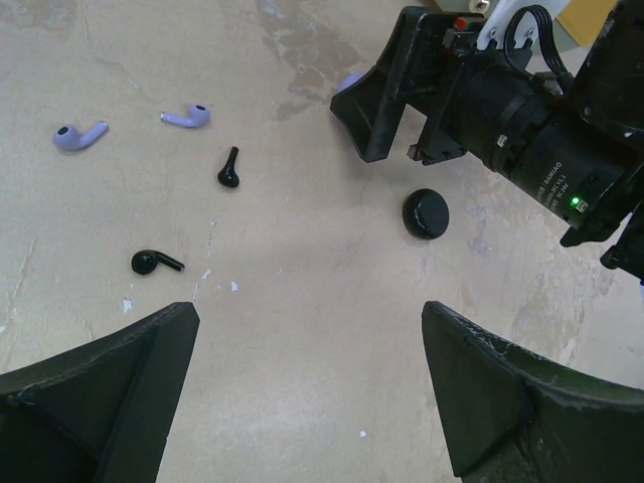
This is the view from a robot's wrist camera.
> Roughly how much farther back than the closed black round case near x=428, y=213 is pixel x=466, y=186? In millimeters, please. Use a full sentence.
Subtracting the depth of the closed black round case near x=428, y=213 from that of pixel x=466, y=186 gives 60mm.
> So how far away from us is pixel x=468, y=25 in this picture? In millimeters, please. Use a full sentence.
In this image, the depth of pixel x=468, y=25 is roughly 222mm.
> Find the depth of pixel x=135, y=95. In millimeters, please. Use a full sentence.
From the lens, pixel x=135, y=95 is about 267mm away.
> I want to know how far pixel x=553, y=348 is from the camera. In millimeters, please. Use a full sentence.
Pixel x=553, y=348 has a depth from the camera of 468mm.
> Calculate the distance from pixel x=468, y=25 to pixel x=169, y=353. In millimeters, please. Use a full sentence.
Measured point to point, pixel x=468, y=25 and pixel x=169, y=353 are 229mm apart.
